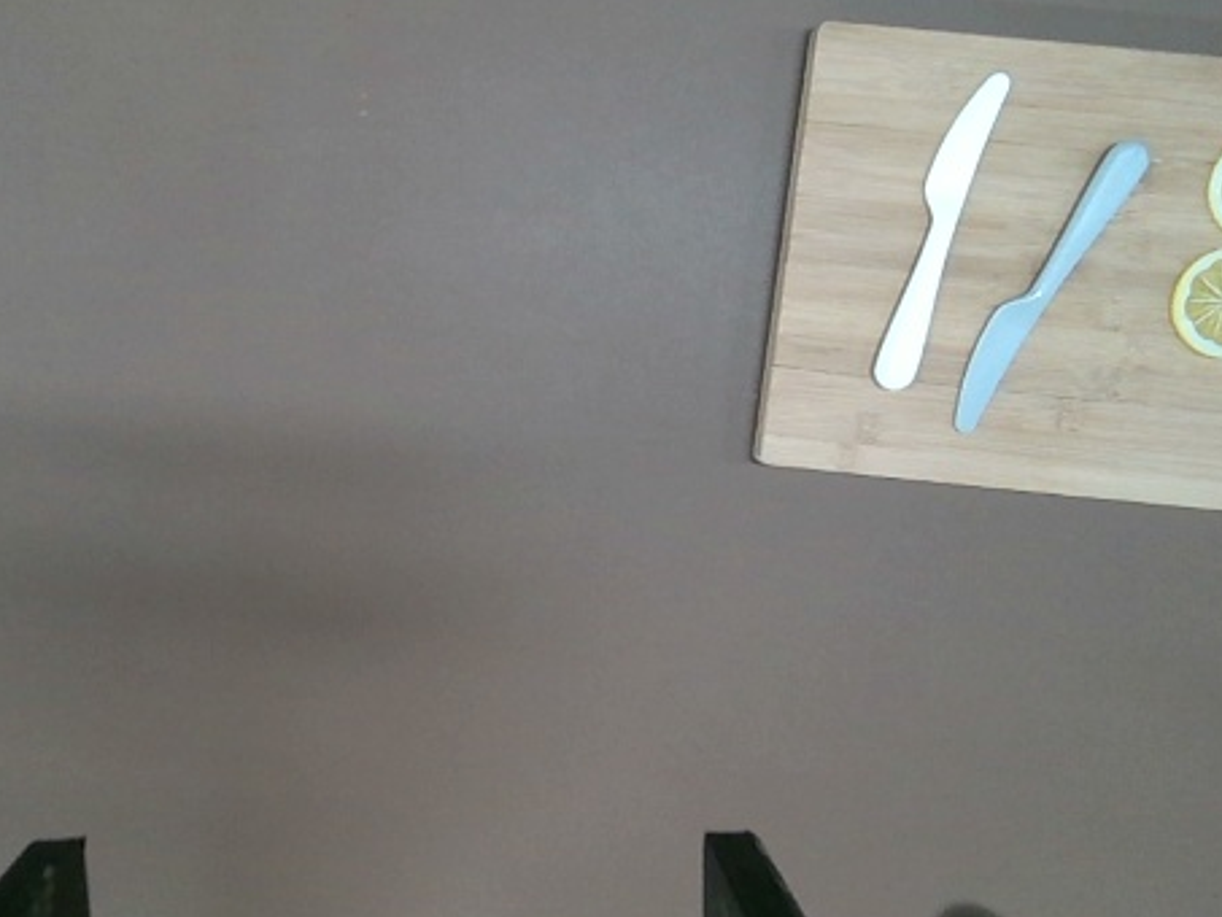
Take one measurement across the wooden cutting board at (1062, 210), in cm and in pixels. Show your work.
Real span ≈ 23.7 cm
Edge pixels: (1037, 489), (1077, 46)
Apparent span = √((1077 - 1037)² + (489 - 46)²) = 445 px
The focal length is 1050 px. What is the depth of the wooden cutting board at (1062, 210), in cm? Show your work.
Depth = focal length · real span / apparent span = 1050 · 23.7 / 445 = 55.9 cm
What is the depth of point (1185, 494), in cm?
57.9
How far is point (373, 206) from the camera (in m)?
0.583
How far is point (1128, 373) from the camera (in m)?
0.569
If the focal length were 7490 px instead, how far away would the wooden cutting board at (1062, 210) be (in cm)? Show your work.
Depth = focal length · real span / apparent span = 7490 · 23.7 / 445 = 398.9 cm
